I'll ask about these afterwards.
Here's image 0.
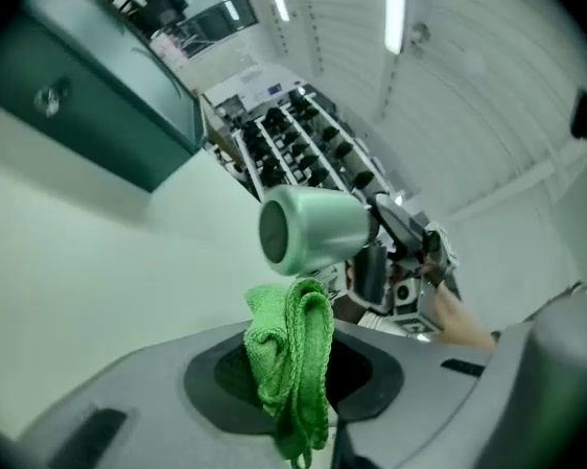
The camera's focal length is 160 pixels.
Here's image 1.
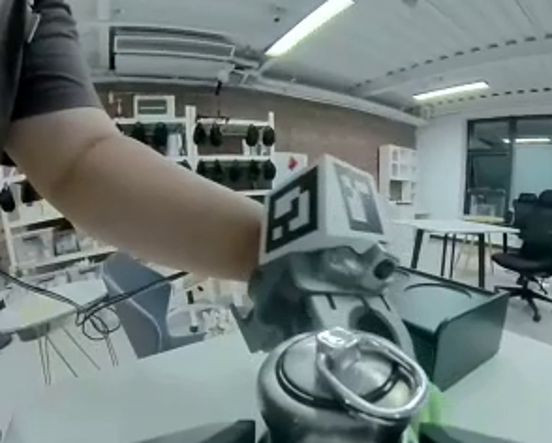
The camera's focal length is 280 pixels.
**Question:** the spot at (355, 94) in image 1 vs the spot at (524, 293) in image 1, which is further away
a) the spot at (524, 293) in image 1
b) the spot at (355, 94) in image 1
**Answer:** b) the spot at (355, 94) in image 1

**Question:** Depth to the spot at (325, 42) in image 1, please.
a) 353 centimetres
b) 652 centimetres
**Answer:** a) 353 centimetres

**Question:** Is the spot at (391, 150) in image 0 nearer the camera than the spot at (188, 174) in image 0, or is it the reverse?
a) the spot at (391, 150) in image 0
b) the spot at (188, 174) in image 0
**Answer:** b) the spot at (188, 174) in image 0

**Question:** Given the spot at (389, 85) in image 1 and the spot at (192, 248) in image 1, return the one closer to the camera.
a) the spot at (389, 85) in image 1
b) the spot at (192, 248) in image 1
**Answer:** b) the spot at (192, 248) in image 1

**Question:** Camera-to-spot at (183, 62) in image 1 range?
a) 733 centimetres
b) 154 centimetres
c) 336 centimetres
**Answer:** c) 336 centimetres

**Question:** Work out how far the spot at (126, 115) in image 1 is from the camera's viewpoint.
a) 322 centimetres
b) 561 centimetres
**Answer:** a) 322 centimetres

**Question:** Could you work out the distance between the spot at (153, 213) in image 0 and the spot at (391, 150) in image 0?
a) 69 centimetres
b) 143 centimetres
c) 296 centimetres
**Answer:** c) 296 centimetres

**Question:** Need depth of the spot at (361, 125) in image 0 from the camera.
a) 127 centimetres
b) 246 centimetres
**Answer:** b) 246 centimetres

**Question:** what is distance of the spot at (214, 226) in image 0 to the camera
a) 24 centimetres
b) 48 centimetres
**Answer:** a) 24 centimetres

